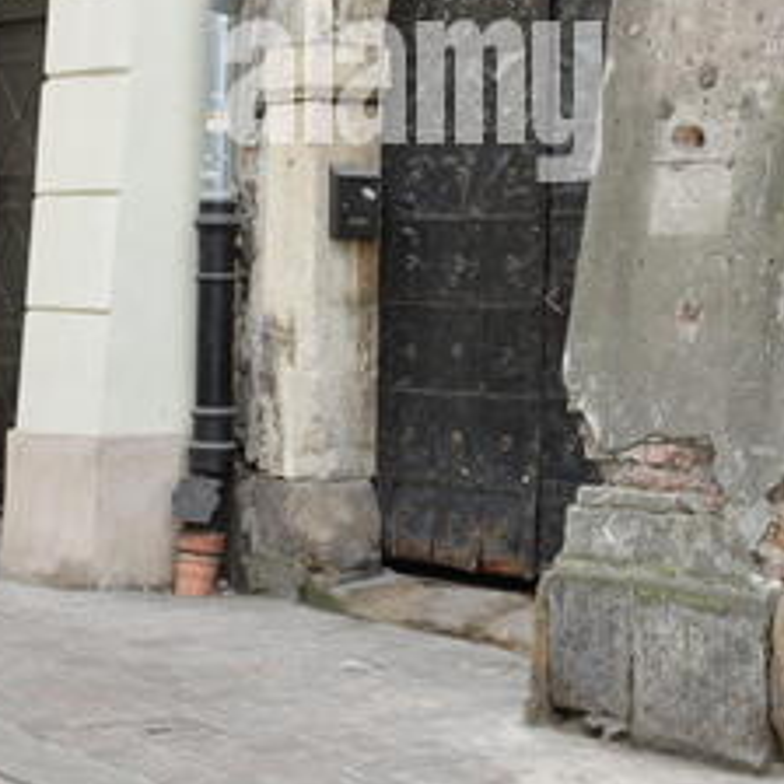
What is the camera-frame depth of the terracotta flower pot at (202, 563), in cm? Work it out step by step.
Opposite edges: (198, 529), (198, 597)
Physical span across the line of sight ~ 27.1 cm
Span in pixels = 597 - 529 = 68 px
Focal length ~ 2450 px
Depth = focal length * physical span / span in pixels = 2450 * 27.1 / 68 = 976.4 cm
